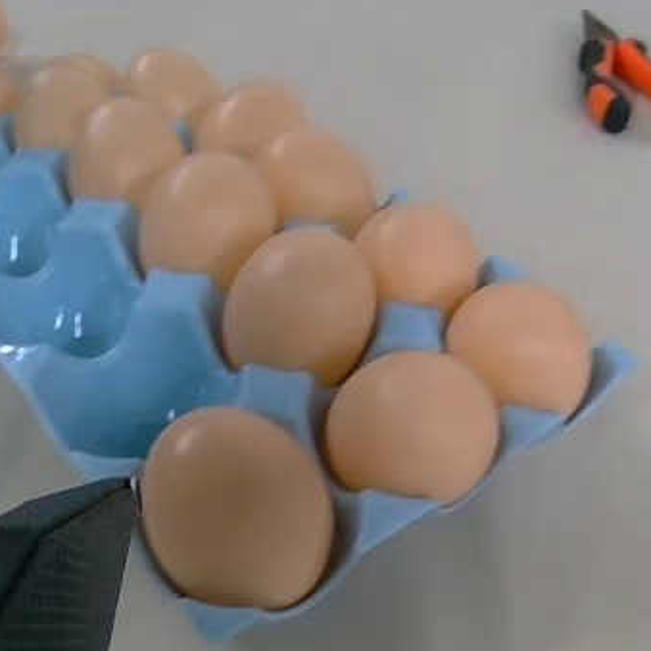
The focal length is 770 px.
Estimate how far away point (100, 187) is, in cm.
25.1
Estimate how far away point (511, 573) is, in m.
0.199
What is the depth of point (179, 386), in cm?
21.4
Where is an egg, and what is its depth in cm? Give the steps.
Position in the image: (237, 511)
Opposite edges: (237, 409), (237, 605)
Span in the image = 605 - 409 = 196 px
Real span ≈ 4.3 cm
Distance from the camera = focal length * real span / span in the image = 770 * 4.3 / 196 = 16.9 cm
